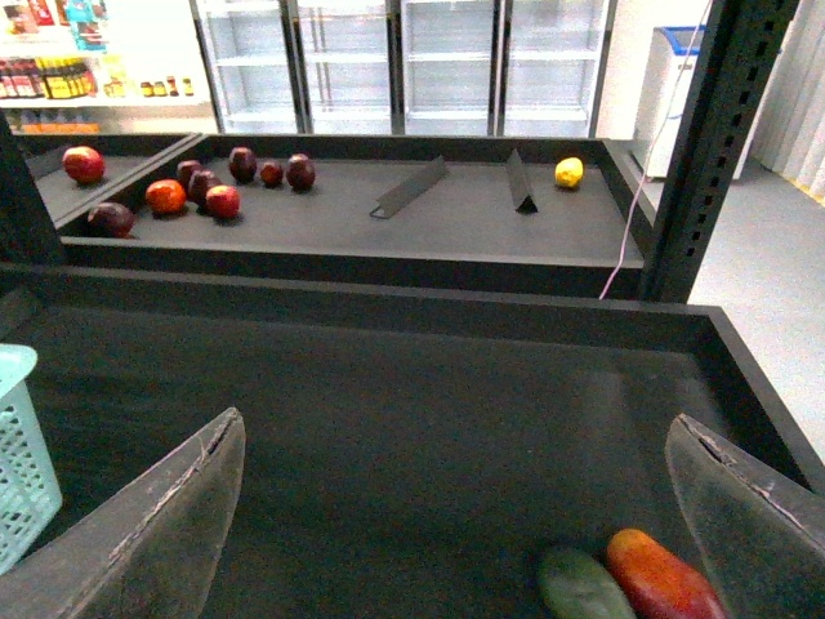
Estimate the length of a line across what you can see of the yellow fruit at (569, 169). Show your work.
Actual size ≈ 8.8 cm
Endpoints: (569, 157), (569, 190)
Apparent size = 190 − 157 = 33 px
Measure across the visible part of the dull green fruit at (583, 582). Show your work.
Actual size ≈ 6.8 cm
Endpoints: (538, 582), (616, 582)
Apparent size = 616 − 538 = 78 px
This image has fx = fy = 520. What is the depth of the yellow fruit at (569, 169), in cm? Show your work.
Distance from the camera = focal length × actual size / apparent size = 520 × 8.8 / 33 = 138.7 cm
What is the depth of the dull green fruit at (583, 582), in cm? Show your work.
Distance from the camera = focal length × actual size / apparent size = 520 × 6.8 / 78 = 45.3 cm
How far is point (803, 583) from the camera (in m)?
0.069
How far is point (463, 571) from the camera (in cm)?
49.8
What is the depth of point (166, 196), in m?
1.286
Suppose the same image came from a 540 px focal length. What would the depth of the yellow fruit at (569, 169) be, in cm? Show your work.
Distance from the camera = focal length × actual size / apparent size = 540 × 8.8 / 33 = 144.0 cm
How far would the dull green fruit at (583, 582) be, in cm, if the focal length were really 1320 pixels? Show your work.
Distance from the camera = focal length × actual size / apparent size = 1320 × 6.8 / 78 = 115.1 cm
